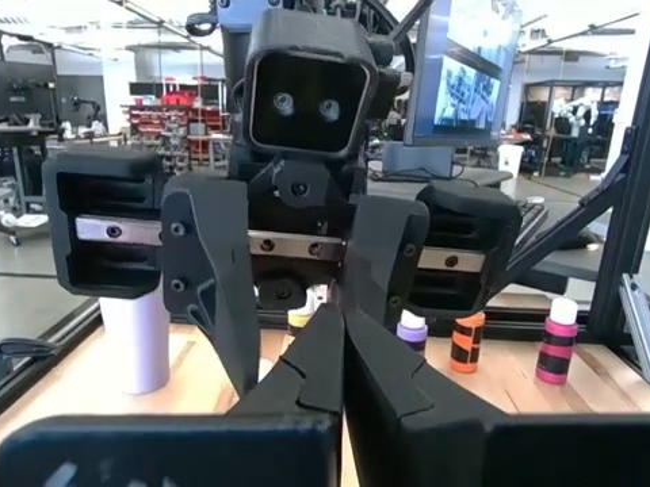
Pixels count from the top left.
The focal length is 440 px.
Operator: What's the depth of point 77,77 in this frame? Tell me briefly.
Robot: Point 77,77 appears at a camera distance of 14.7 feet.
Operator: Estimate depth: point 168,125. Tell me briefly.
Robot: The scene depth at point 168,125 is 15.7 feet.
Operator: Which of these is closer to the viewer: point 486,121 or point 22,23? Answer in a sentence.
Robot: When point 486,121 and point 22,23 are compared by distance to the camera, the closer is point 486,121.
Operator: How far into the scene is point 146,165, counting from the camera? Tell me briefly.
Robot: Point 146,165 has a depth from the camera of 0.5 feet.
Operator: Say whether point 18,79 sits closer to the lens than point 377,448 does.
Robot: no
Operator: Tell me the distance between point 377,448 and point 22,23. Answer in a sentence.
Robot: A string stretched from point 377,448 to point 22,23 would measure 19.4 feet.
